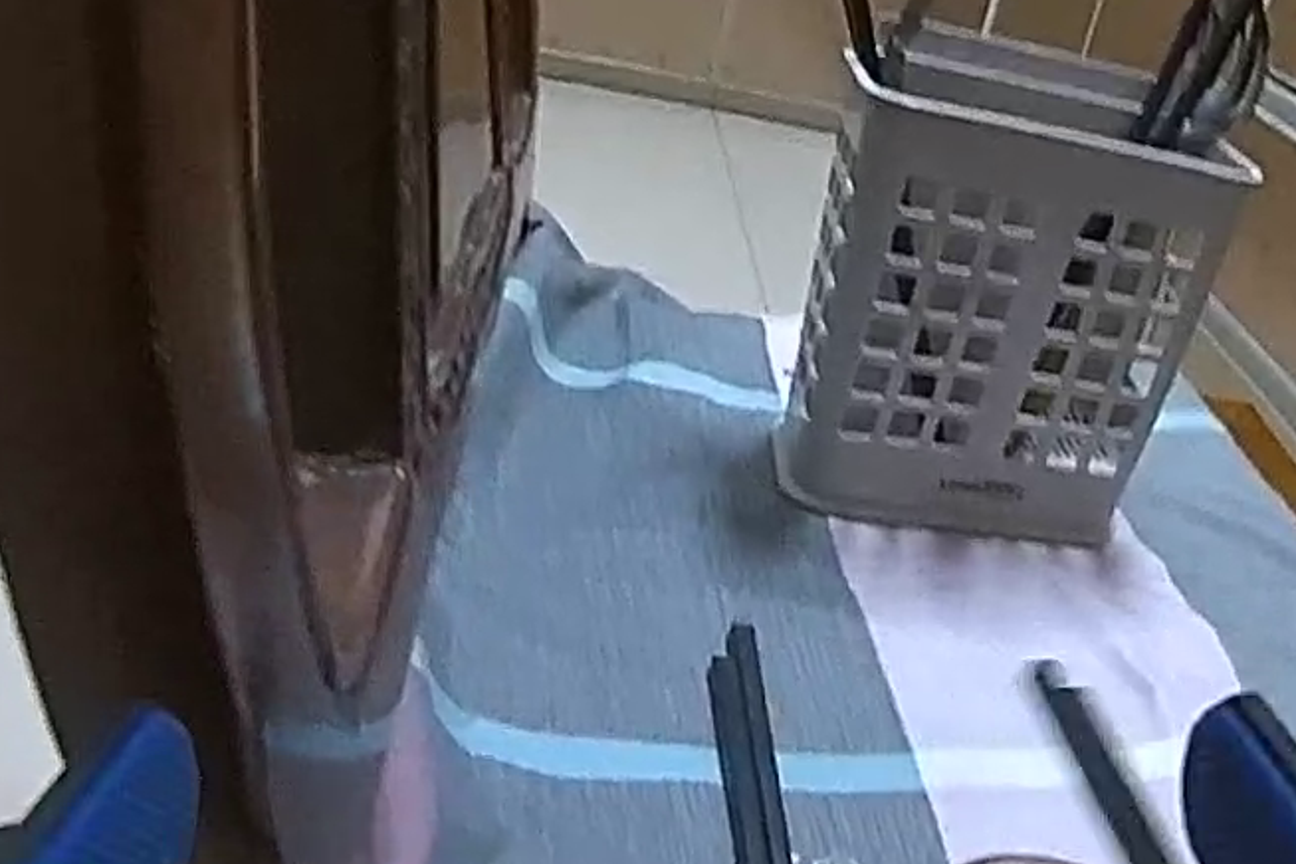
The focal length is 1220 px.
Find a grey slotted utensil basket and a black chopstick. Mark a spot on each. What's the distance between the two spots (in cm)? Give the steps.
Grey slotted utensil basket: at (1013, 272), depth ≈ 40.2 cm
Black chopstick: at (738, 682), depth ≈ 35.0 cm
Offset across the image ≈ 15.7 cm
Depth offset = 40.2 - 35.0 = 5.2 cm
Distance = sqrt(offset across the image^2 + depth offset^2) = sqrt(15.7^2 + 5.2^2) = 16.5 cm
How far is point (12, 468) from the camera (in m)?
0.116
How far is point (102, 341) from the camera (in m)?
0.112
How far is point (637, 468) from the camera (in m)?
0.441
